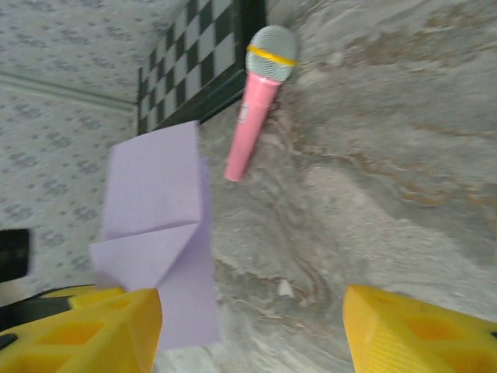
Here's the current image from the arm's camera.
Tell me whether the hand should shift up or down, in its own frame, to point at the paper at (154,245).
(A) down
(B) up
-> (A) down
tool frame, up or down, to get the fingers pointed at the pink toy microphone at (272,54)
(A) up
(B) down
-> (A) up
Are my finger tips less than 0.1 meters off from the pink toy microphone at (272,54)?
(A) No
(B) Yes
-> (A) No
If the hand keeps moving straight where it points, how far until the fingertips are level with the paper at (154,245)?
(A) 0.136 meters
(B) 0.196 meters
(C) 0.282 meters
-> (A) 0.136 meters
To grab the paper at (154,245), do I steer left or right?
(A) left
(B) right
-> (A) left
